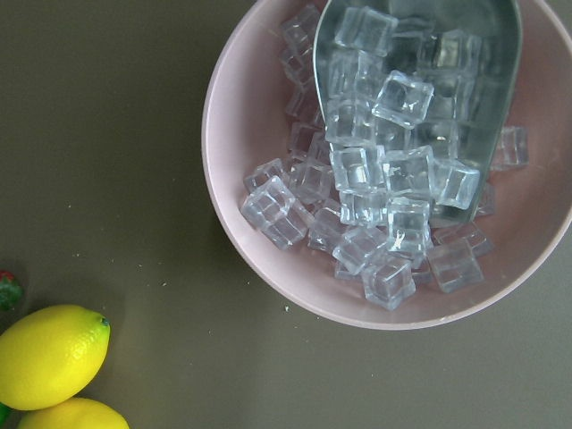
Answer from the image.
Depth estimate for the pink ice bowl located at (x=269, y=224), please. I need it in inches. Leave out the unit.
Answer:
9.9
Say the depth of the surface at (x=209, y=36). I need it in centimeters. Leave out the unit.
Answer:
31.2
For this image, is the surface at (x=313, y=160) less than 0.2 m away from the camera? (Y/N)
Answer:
N
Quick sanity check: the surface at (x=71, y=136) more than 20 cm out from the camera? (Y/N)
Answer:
Y
